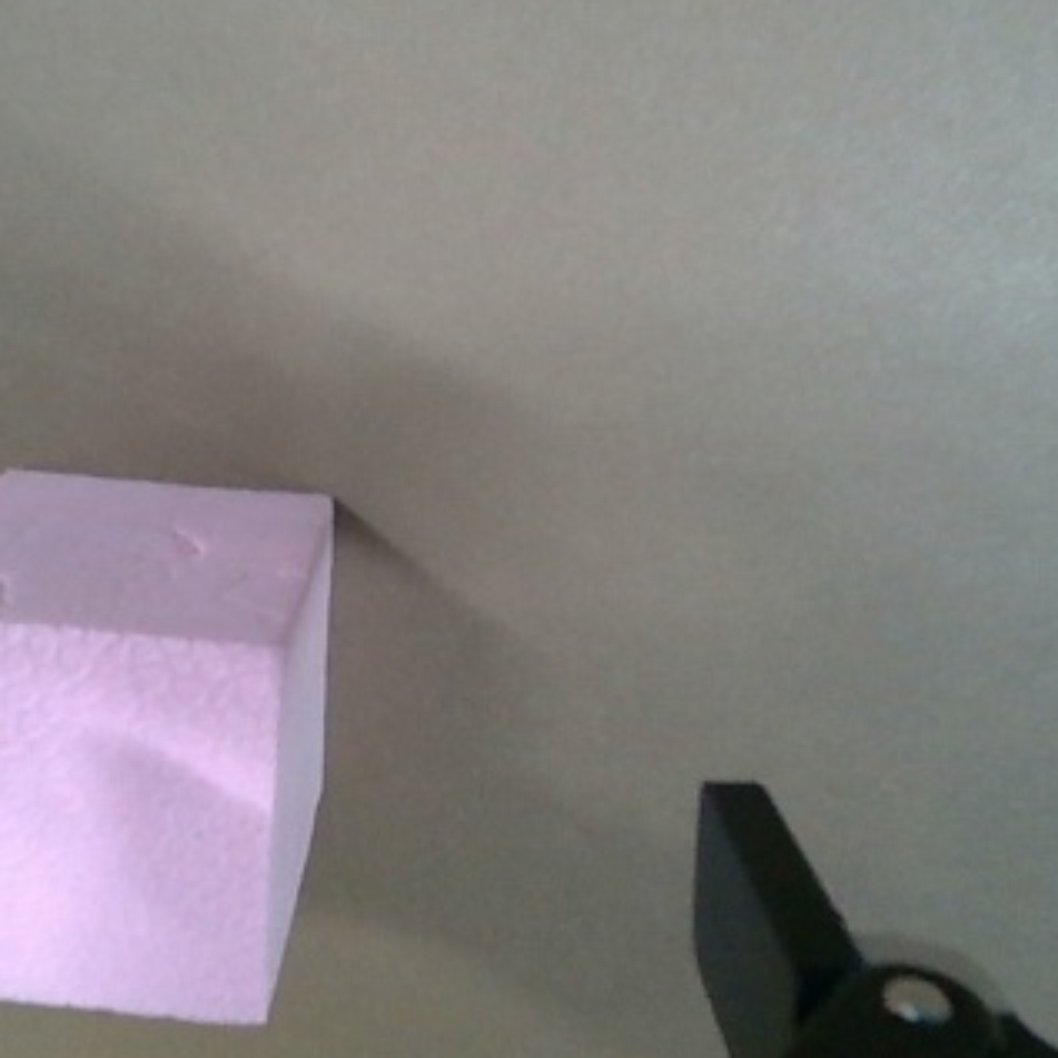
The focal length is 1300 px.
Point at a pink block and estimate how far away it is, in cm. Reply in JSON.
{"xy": [91, 652], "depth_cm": 17.1}
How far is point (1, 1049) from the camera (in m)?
0.264
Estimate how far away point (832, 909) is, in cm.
12.0
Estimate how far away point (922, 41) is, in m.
0.205
